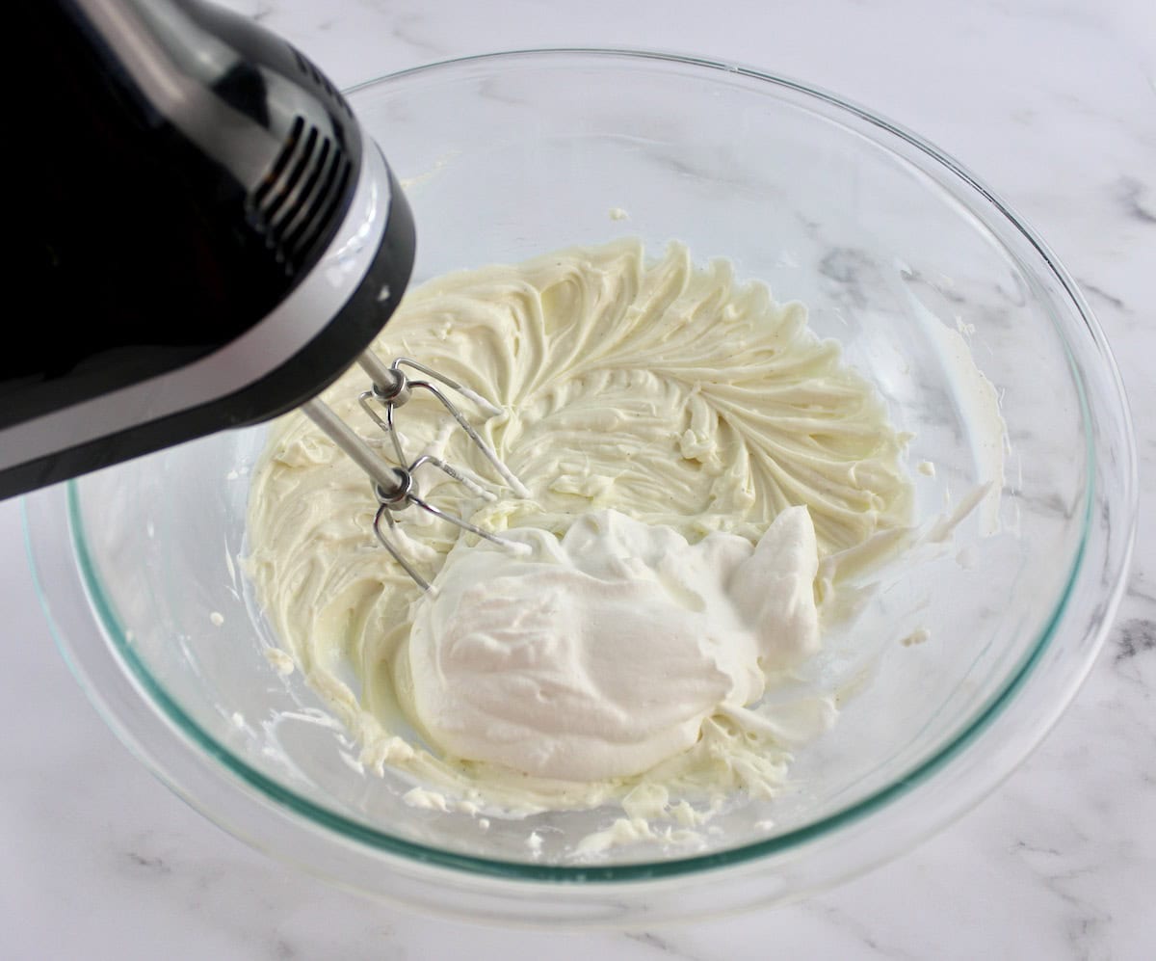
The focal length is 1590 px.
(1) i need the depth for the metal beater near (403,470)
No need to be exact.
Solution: 38 centimeters
